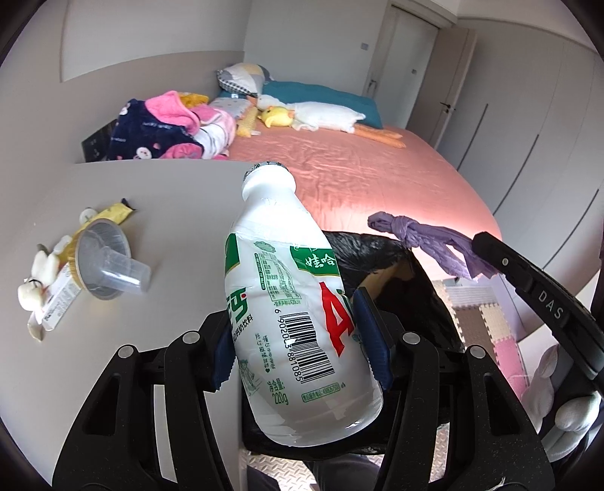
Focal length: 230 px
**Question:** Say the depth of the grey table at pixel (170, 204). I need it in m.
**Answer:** Around 0.30 m.

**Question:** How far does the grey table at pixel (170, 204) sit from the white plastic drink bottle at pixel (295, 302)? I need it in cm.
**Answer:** 29 cm

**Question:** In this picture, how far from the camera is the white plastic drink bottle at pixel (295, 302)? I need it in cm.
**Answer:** Somewhere near 9 cm.

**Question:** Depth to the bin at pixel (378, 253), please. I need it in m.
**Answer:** I'd say 0.47 m.

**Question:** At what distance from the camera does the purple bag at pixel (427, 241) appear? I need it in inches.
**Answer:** Around 8 in.

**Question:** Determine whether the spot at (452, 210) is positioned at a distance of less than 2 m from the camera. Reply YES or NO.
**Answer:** YES

